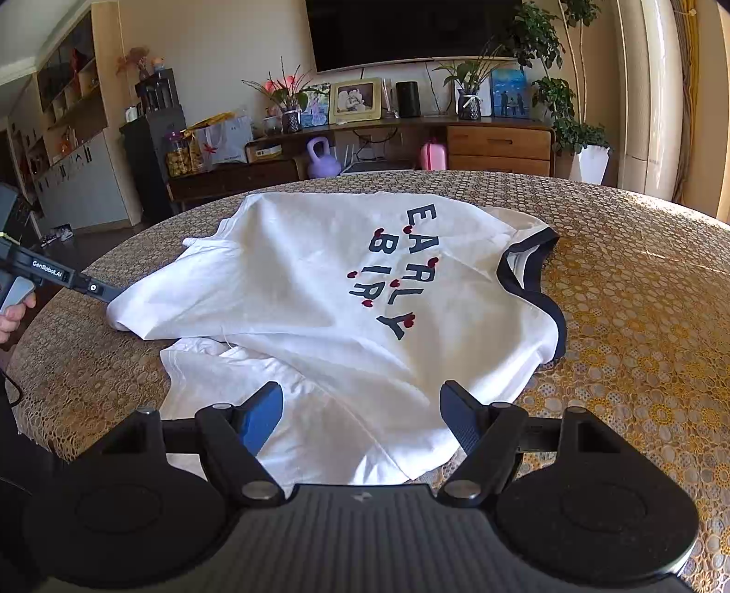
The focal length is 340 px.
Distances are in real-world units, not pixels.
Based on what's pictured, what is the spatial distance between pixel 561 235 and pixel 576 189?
0.23 m

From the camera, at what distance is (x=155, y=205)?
2329 mm

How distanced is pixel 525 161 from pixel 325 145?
3.504 feet

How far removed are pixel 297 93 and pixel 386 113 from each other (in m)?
0.54

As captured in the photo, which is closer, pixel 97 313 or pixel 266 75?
pixel 97 313

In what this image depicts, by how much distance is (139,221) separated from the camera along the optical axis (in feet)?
8.59

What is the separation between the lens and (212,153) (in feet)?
6.07

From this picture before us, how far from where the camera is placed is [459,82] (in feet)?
4.65

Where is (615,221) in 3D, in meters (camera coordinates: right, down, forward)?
(0.352, -0.108, 0.387)

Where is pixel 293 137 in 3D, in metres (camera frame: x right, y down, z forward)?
(-0.407, -0.917, 1.821)

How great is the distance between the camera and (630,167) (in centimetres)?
119.2

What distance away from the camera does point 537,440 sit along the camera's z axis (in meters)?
0.08

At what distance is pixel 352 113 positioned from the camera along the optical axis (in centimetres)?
180.3

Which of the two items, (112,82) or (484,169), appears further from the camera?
(112,82)

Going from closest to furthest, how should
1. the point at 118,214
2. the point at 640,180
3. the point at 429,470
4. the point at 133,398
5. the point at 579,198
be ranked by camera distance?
the point at 429,470
the point at 133,398
the point at 579,198
the point at 640,180
the point at 118,214

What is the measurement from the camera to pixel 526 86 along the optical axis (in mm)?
1427

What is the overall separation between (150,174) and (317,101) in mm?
1404

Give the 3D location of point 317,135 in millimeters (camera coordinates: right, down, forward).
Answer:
(-260, -894, 1768)

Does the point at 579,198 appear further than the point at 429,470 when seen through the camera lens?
Yes

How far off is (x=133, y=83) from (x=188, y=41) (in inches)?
28.59

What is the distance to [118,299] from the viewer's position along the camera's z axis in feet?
0.93

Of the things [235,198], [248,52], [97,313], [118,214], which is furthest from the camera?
[118,214]

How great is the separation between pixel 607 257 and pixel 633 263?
1.31 inches
